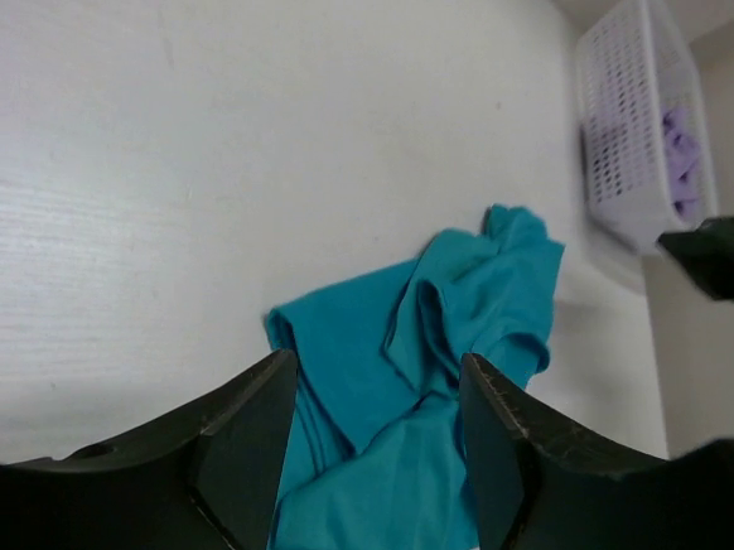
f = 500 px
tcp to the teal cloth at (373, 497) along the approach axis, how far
Looks like 0.7 in.

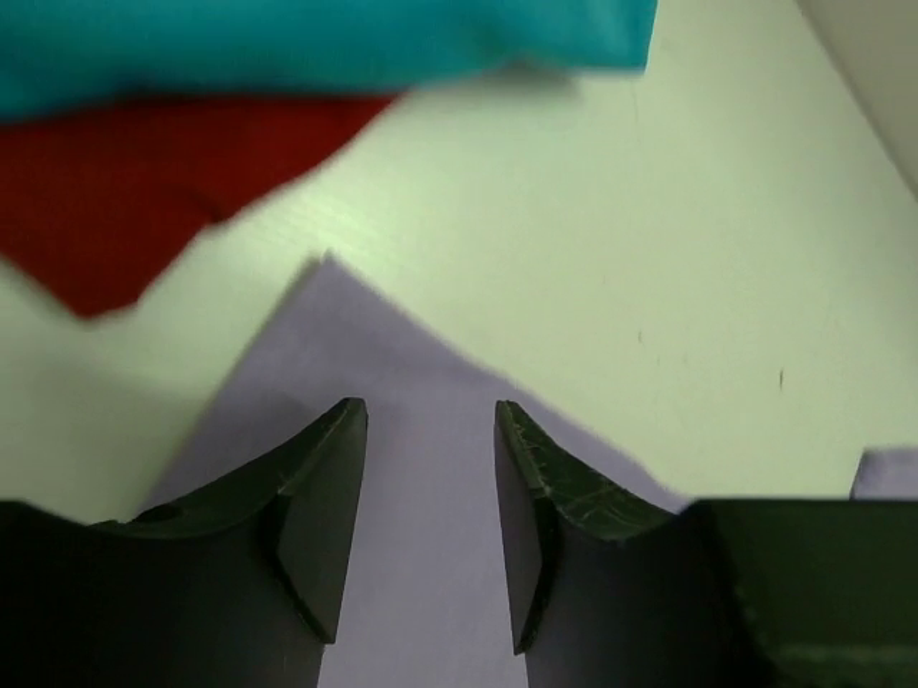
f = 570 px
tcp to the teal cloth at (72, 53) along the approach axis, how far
Looks like 1.2 in.

